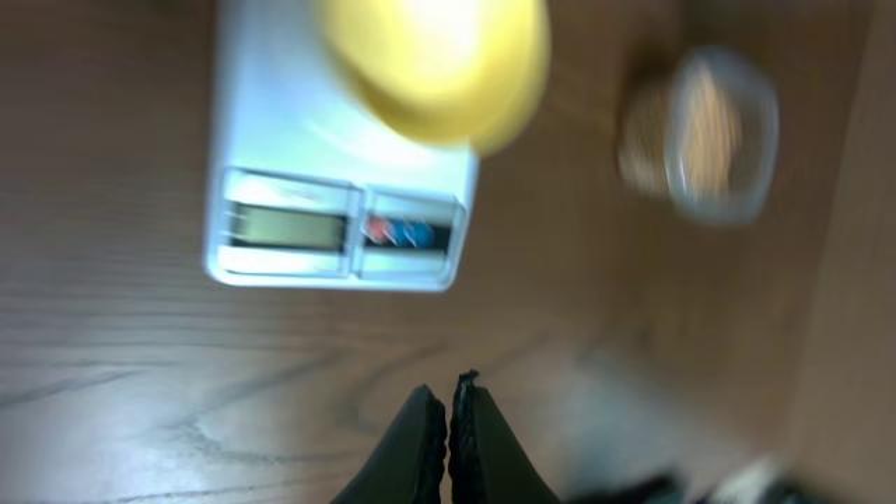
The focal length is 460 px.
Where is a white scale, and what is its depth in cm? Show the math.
Location: (340, 200)
Opposite edges: (214, 139), (474, 153)
Apparent size = sqrt((474 - 214)^2 + (153 - 139)^2) = 260 px
Physical size: about 15.3 cm
Distance from the camera = focal length * physical size / apparent size = 460 * 15.3 / 260 = 27.1 cm
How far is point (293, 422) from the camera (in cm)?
28.6
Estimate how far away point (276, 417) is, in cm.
28.0
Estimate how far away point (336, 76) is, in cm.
23.0
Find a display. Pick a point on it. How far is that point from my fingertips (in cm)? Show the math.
Where the fingertips would meet: at (447, 413), depth: about 9.5 cm
Display: at (266, 226), depth: about 24.0 cm
Ahead = object depth - fingertip depth = 24.0 - 9.5 = 14.5 cm
Right of the fingertips: about -9.7 cm
Down from the fingertips: about -4.8 cm
Total distance = sqrt(ahead^2 + right^2 + down^2) = sqrt(14.5^2 + (-9.7)^2 + (-4.8)^2) = 18.1 cm
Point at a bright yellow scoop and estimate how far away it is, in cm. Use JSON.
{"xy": [440, 58], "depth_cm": 25.4}
